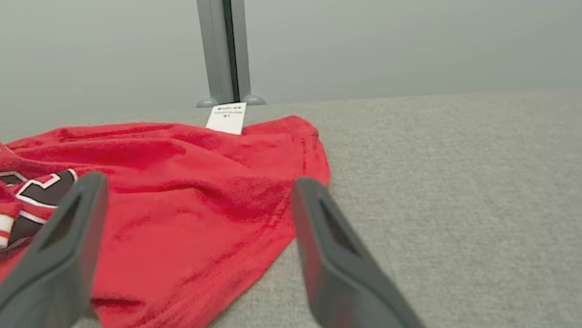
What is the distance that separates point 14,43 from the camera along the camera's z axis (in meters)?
0.663

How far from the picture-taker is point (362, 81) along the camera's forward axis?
0.703m

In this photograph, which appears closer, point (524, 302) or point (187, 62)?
point (524, 302)

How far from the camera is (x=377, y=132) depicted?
362 millimetres

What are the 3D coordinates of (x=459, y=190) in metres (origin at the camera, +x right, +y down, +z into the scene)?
(0.096, 0.015, 0.295)

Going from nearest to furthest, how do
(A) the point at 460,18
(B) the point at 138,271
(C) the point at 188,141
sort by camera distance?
(B) the point at 138,271 < (C) the point at 188,141 < (A) the point at 460,18

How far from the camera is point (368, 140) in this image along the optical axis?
35.1 cm

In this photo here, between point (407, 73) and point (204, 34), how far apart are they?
0.291 meters

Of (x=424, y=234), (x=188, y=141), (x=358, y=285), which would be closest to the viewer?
(x=358, y=285)

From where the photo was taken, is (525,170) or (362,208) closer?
(362,208)

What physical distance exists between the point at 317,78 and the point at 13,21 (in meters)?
0.466

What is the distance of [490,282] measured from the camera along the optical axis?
23.4 cm

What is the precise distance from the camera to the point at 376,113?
400 mm

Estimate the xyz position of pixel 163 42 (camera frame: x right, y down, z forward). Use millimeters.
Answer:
(-185, -180, 668)

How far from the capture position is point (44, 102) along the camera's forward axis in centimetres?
71.7

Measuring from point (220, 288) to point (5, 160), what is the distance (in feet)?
0.568

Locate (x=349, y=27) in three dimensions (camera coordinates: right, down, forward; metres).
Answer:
(0.077, -0.187, 0.661)

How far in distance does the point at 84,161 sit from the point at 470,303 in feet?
0.796

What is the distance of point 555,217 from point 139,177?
0.764ft

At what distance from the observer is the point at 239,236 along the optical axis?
0.245 m

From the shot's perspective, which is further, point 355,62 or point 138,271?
point 355,62

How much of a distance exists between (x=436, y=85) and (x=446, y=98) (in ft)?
0.990

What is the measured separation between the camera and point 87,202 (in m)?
0.090
